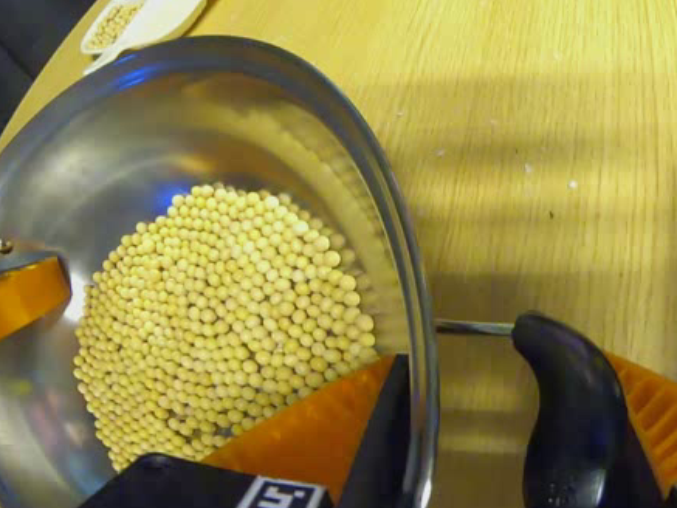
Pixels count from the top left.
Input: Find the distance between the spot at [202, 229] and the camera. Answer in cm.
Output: 24.2 cm
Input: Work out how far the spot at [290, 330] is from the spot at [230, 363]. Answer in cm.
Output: 3.5 cm
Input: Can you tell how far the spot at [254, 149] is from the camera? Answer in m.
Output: 0.216 m
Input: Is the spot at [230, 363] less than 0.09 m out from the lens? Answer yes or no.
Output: no
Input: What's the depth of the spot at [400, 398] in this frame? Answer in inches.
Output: 4.8 in
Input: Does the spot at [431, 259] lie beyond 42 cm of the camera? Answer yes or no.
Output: no
